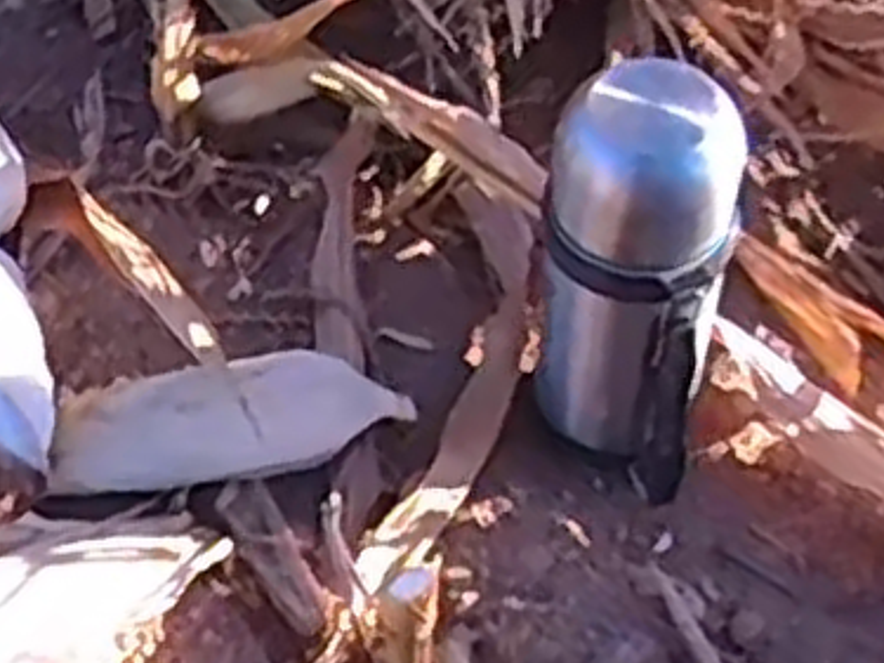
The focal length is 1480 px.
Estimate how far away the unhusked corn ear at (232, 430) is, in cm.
85.8
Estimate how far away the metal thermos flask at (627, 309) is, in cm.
79.6
